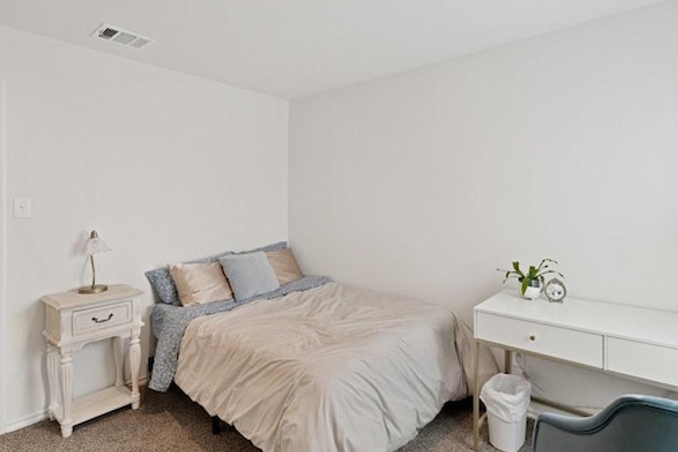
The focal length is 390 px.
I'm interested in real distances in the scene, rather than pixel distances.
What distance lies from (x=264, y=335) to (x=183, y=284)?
101 centimetres

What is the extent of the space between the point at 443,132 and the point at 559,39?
36.1 inches

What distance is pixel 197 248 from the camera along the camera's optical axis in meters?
3.31

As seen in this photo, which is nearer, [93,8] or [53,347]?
[93,8]

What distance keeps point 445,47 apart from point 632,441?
237 cm

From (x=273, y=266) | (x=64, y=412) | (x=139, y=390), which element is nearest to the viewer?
(x=64, y=412)

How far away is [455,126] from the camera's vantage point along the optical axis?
278cm

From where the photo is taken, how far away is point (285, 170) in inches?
158

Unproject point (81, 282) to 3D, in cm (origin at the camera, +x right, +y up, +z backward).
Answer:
(-174, -38, -272)

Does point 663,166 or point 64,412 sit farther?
point 64,412

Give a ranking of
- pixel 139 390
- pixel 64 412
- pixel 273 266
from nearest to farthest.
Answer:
pixel 64 412
pixel 139 390
pixel 273 266

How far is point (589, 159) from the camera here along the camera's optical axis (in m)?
2.22

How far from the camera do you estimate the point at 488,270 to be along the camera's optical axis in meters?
2.66

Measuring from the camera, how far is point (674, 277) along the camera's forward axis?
1983 mm

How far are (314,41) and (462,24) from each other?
0.94 metres

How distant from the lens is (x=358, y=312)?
266 cm

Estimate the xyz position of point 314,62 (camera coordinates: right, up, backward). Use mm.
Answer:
(-185, 1243, -2891)

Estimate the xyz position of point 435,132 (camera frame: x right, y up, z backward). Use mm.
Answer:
(738, 712, -2886)

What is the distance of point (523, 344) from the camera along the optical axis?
2.01 metres

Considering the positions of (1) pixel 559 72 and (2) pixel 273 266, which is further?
(2) pixel 273 266

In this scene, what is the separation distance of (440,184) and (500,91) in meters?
0.76

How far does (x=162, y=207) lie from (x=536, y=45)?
114 inches

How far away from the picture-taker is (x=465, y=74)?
270 centimetres
